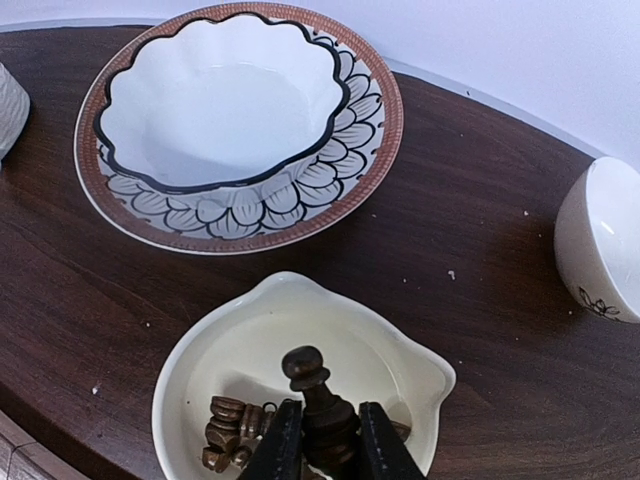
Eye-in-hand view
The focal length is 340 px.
The depth of point column 111, row 432 is 0.142 metres.
Relative to the camera, point column 92, row 25 sits at a depth of 0.256 metres.
In this image, the depth of point column 213, row 18 is roughly 0.190 metres.
Point column 353, row 386 appears at a camera distance of 0.160 metres.
Point column 244, row 271 is at a depth of 0.186 metres.
From where the picture was taken, point column 432, row 439 is about 0.130 metres away.
Point column 244, row 271 lies at a distance from point column 213, row 18 of about 0.171 metres.
